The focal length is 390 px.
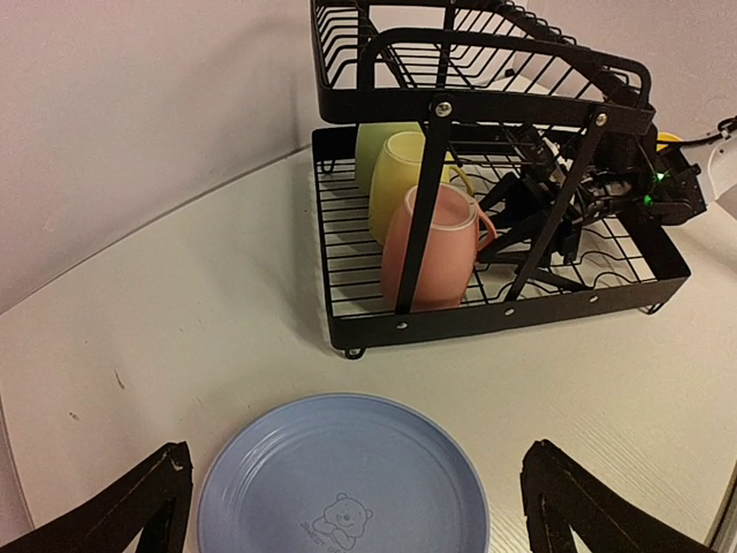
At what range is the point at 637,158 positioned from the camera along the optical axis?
316mm

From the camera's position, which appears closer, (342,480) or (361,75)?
(361,75)

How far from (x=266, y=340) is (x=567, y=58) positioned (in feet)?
1.08

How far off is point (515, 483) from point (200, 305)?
34.4 cm

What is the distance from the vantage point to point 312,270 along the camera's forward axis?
16.42 inches

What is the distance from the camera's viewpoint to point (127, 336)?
0.36 metres

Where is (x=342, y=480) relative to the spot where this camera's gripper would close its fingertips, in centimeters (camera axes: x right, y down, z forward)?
(-1.1, 10.4, 17.1)

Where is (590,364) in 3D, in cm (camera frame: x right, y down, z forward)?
(23.8, 9.7, 34.8)

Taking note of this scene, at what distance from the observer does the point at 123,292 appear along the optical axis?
39.1 cm

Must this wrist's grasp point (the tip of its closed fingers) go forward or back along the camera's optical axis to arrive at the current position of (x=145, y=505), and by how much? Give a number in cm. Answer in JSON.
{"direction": "back", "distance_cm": 2.5}

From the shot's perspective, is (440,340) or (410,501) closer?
(410,501)

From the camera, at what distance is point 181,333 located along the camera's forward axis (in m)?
0.36

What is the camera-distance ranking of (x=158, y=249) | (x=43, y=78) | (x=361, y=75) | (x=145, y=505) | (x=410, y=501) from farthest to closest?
(x=158, y=249) > (x=43, y=78) > (x=410, y=501) > (x=361, y=75) > (x=145, y=505)

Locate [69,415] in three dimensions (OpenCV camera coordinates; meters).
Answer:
(-0.283, 0.143, 0.296)

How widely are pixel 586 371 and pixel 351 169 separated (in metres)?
0.38

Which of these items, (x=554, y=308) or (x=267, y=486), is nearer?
(x=267, y=486)

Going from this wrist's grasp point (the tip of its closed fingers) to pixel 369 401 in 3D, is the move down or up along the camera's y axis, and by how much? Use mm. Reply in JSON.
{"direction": "down", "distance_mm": 49}

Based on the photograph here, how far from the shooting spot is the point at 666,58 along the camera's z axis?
1.747ft

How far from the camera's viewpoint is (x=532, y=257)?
0.913 feet

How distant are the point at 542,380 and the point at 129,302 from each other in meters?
0.44

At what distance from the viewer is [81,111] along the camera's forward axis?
327 mm

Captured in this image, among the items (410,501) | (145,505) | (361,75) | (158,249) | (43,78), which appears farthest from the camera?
(158,249)

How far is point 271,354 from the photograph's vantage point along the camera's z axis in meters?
0.35

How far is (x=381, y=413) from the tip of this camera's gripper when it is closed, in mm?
206

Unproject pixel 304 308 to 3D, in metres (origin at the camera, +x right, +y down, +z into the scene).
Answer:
(-0.053, 0.038, 0.386)

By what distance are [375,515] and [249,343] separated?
0.20 metres

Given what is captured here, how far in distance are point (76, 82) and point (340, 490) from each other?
0.46 metres
